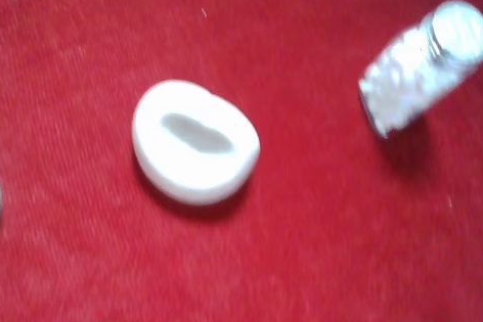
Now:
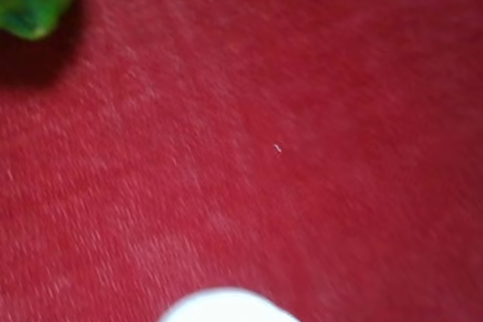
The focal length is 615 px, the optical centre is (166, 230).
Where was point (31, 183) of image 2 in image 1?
[50, 40]
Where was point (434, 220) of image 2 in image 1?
[306, 51]
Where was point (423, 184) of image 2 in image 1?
[297, 31]
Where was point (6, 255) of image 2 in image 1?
[39, 82]
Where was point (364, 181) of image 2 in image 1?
[261, 31]
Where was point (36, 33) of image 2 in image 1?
out of view
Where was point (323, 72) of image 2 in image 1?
out of view
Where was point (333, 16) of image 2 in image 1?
out of view
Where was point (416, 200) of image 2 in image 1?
[294, 40]
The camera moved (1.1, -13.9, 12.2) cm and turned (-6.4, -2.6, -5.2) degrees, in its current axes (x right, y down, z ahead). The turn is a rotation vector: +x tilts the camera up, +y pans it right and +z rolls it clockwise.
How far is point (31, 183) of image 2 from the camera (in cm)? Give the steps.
Match in image 1: (50, 40)
Lens distortion: small
Without the rotation = (50, 40) rotated by (6.4, 2.6, 5.2) degrees = (96, -46)
Shift in y = -46 - 183 = -229 px
Pixels from centre = -46 - 230 = -276 px
Depth = (focal length × move down - pixels from centre × move ahead) / shift = (615 × (-13.9) - (-276) × 12.2) / (-229) = (-8548.5 - (-3367.2)) / (-229) = -5181.3 / (-229) = 22.6 cm
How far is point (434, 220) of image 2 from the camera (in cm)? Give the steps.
Match in image 1: (306, 51)
Lens distortion: small
Without the rotation = (306, 51) rotated by (6.4, 2.6, 5.2) degrees = (362, -13)
Shift in y = -13 - 220 = -233 px
Pixels from centre = -13 - 230 = -243 px
Depth = (focal length × move down - pixels from centre × move ahead) / shift = (615 × (-13.9) - (-243) × 12.2) / (-233) = (-8548.5 - (-2964.6)) / (-233) = -5583.9 / (-233) = 24.0 cm
